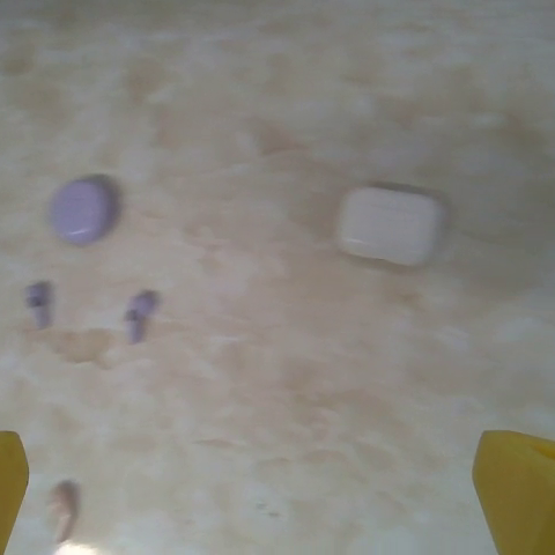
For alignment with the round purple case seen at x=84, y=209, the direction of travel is left.
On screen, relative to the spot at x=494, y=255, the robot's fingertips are lower.
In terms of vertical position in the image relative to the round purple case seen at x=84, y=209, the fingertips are further down.
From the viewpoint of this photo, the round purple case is 33 centimetres away.
